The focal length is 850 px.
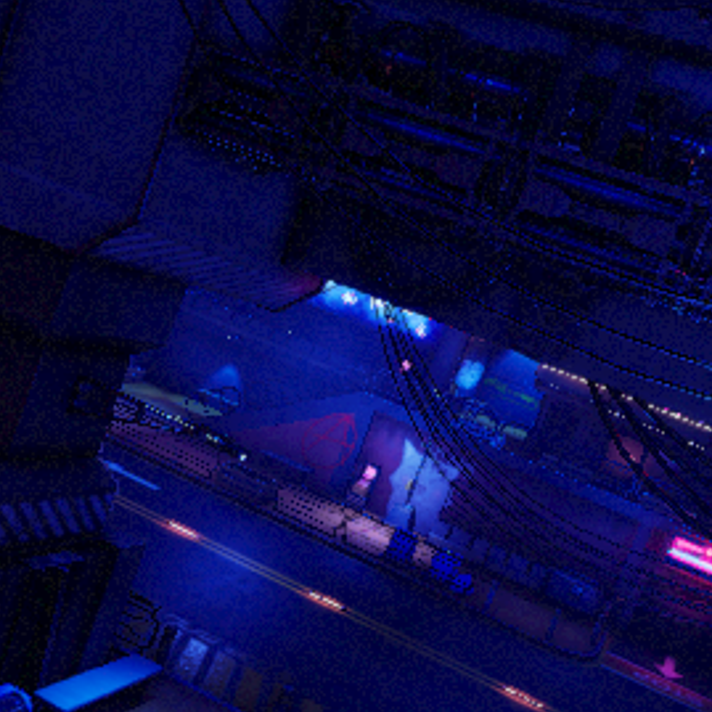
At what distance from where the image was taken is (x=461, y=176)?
1052 centimetres

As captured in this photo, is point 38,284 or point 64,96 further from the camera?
point 38,284

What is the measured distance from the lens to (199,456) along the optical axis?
35526 mm

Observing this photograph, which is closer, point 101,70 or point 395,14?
point 101,70

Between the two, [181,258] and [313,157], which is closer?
[313,157]

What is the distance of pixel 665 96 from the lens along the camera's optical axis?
11.3 m

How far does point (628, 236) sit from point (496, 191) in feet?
5.95

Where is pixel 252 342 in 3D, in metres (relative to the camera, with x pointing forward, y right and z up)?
(46.12, -5.08, 0.54)

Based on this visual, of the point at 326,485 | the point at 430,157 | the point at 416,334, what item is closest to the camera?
the point at 430,157

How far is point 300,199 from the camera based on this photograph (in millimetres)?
15651

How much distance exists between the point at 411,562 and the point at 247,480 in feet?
21.9

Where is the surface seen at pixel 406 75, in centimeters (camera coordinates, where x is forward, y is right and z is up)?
(1374, 90, 437)

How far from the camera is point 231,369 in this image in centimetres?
4656

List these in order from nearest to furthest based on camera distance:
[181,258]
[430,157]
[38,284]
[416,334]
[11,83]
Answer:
1. [430,157]
2. [11,83]
3. [38,284]
4. [181,258]
5. [416,334]

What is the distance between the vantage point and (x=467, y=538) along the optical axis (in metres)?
33.8

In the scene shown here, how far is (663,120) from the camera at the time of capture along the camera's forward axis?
37.2 ft

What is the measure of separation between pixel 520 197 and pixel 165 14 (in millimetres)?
5316

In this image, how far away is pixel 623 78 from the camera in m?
11.3

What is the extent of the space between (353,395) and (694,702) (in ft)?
59.8

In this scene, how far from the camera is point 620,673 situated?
86.8 feet

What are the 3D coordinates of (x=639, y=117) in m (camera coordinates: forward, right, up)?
(12.44, 4.28, 3.52)

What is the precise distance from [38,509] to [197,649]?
6531 millimetres

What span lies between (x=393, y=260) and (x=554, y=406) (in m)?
28.4
